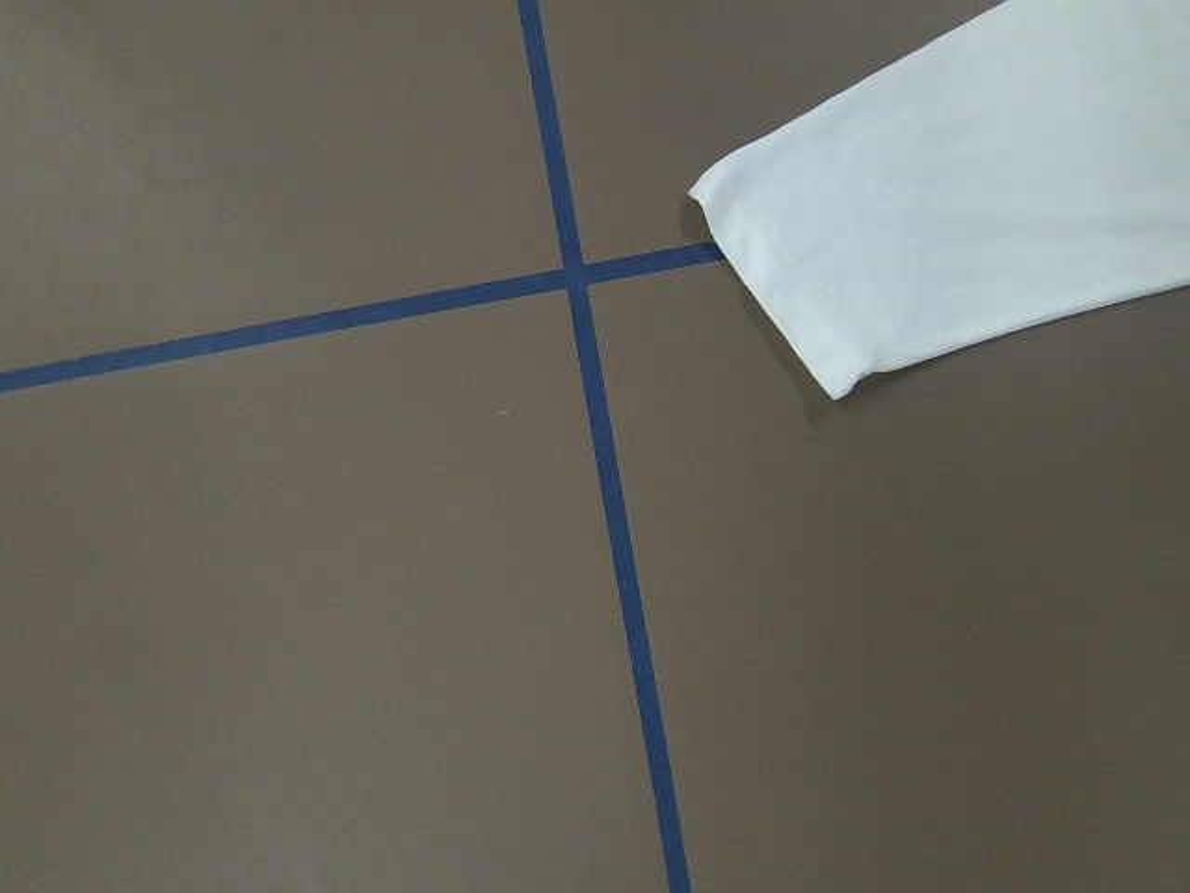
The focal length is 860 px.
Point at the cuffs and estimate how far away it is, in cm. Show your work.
Location: (789, 302)
Endpoints: (699, 181), (853, 384)
Size in pixels = √((853 − 699)² + (384 − 181)²) = 255 px
True size ≈ 12.3 cm
Distance = focal length × true size ÷ size in pixels = 860 × 12.3 ÷ 255 = 41.5 cm
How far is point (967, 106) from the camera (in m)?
0.419
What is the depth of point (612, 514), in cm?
42.2
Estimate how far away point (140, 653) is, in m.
0.433
